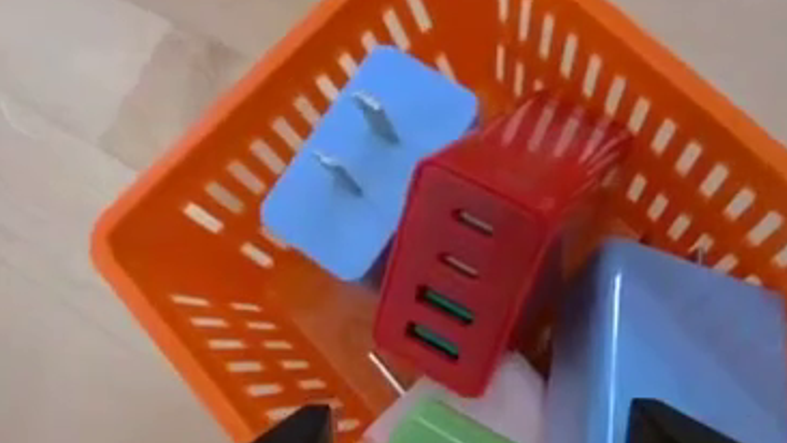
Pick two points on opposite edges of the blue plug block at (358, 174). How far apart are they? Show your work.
Actual size ≈ 4.5 cm
Edges: (304, 251), (434, 69)
Size in the image = √((434 - 304)² + (251 - 69)²) = 224 px
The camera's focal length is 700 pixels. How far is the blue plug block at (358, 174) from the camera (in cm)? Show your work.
Depth = focal length × actual size / size in the image = 700 × 4.5 / 224 = 14.1 cm
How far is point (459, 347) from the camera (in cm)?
13.1
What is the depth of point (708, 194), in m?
0.141
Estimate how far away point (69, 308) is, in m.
0.212
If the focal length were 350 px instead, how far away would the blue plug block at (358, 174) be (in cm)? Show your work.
Depth = focal length × actual size / size in the image = 350 × 4.5 / 224 = 7.0 cm
